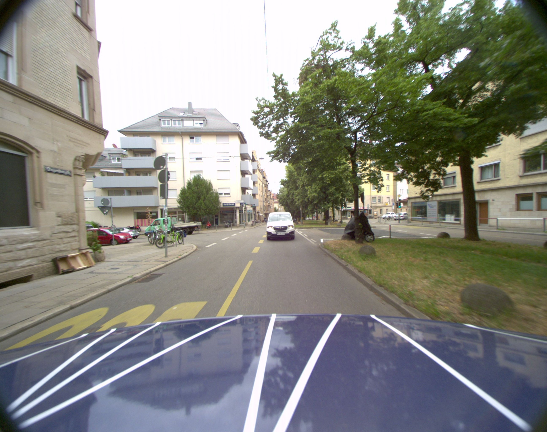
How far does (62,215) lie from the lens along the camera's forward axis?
19.0 feet

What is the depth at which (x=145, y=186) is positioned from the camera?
94.1 feet

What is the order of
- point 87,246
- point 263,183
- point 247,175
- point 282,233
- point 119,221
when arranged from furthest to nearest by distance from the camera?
point 263,183
point 247,175
point 119,221
point 282,233
point 87,246

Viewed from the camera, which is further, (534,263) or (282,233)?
(282,233)

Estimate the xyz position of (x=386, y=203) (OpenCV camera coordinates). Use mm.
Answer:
(31171, -4195, 53572)

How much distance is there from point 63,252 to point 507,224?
1069 inches

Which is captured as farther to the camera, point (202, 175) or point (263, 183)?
point (263, 183)

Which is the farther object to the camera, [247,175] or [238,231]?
[247,175]

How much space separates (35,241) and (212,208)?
71.8 ft

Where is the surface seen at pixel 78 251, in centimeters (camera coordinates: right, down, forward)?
(-643, 111, 630)

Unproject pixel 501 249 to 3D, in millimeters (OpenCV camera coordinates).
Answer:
(8031, 1118, 6797)

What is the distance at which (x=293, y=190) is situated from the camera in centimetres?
2958

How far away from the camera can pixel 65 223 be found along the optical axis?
580 cm

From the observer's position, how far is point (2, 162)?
185 inches

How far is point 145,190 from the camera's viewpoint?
3014 centimetres

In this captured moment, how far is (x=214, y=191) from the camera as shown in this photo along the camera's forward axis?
96.9ft

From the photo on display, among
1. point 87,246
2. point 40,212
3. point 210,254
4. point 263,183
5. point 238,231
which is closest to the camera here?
point 40,212

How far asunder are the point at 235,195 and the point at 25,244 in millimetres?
26806

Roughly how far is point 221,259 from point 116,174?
32250 mm

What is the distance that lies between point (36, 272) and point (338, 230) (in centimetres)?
1794

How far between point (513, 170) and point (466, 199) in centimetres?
1294

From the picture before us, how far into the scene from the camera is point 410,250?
700 centimetres

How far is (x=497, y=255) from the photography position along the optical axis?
584 cm
